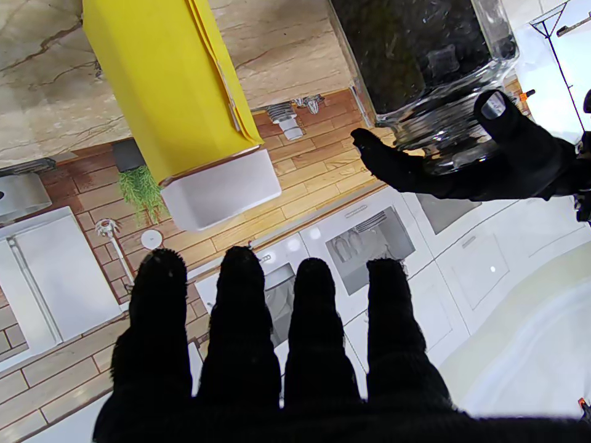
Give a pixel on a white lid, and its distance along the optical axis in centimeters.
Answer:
(221, 187), 19.1 centimeters

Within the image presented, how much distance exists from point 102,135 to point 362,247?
1.736ft

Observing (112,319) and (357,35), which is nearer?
(357,35)

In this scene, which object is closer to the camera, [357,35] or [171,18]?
[171,18]

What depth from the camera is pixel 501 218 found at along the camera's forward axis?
3.164 feet

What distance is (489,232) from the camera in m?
0.941

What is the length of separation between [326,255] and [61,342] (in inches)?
17.94

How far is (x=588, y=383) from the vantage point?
97.9 centimetres

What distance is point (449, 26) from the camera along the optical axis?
0.199 meters

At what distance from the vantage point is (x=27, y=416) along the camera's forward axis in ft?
1.437

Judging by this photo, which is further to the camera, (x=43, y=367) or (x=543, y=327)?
(x=543, y=327)

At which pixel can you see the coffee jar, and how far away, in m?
(421, 58), 0.212 m

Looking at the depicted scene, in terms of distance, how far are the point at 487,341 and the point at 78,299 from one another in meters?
0.895

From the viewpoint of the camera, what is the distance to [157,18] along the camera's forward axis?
0.173 meters

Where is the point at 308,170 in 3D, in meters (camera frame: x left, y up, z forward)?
(-0.029, 0.110, 0.718)

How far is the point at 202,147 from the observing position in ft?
0.603

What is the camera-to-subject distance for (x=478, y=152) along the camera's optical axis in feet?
0.809

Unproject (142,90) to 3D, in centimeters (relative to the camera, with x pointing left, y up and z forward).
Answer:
(7.9, 6.8, 17.4)

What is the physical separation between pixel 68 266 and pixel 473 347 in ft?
2.851
